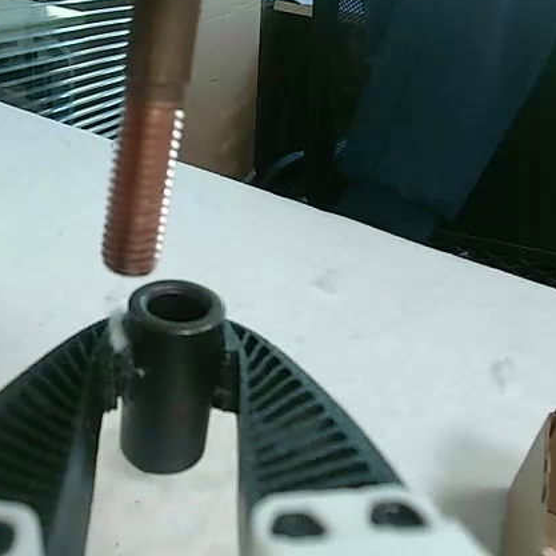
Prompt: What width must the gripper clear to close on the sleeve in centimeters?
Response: 2.1 centimeters

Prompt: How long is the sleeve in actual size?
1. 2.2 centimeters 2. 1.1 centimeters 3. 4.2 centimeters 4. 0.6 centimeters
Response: 3

